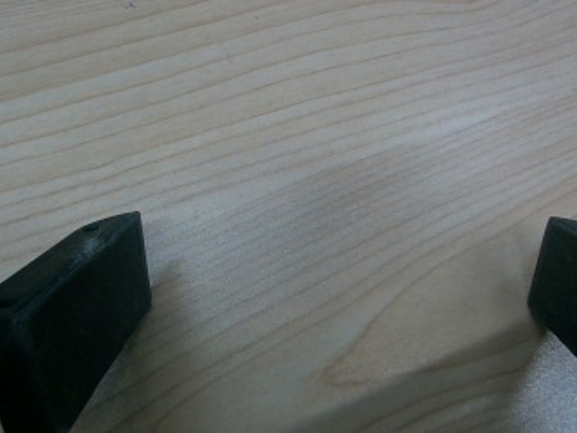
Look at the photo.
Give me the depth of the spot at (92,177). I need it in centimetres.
11.7 cm
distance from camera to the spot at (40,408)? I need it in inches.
2.4 in
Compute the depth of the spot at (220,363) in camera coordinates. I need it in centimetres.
9.6 cm
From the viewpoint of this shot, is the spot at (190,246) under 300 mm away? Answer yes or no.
Yes
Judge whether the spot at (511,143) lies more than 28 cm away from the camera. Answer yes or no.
No
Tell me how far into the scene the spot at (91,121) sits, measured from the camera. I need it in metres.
0.125 m
